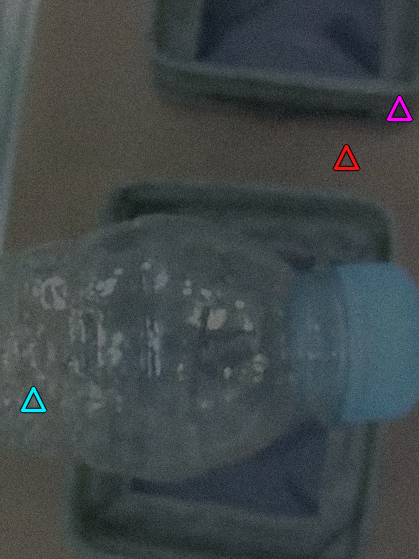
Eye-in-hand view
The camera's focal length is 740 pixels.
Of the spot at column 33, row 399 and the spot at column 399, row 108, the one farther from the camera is the spot at column 399, row 108.
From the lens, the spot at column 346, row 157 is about 24.3 in away.
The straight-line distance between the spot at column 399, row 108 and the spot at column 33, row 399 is 20.6 in.
